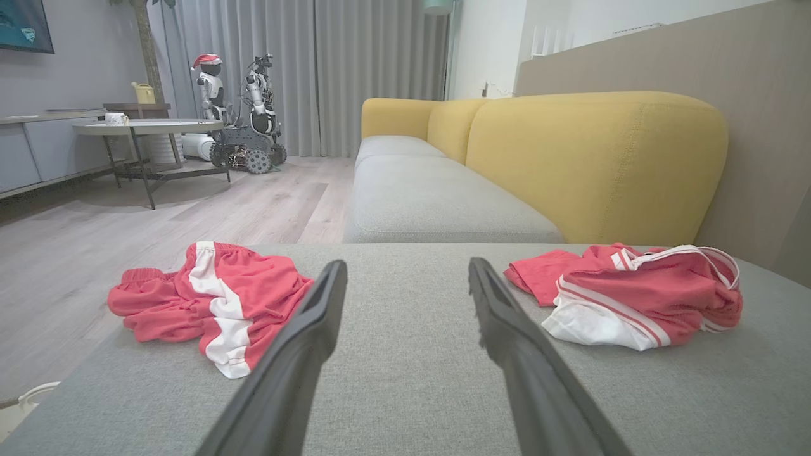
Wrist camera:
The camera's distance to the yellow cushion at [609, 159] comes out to 71 centimetres.
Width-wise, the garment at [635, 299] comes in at 11 centimetres.
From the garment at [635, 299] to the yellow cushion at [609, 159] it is 52 centimetres.
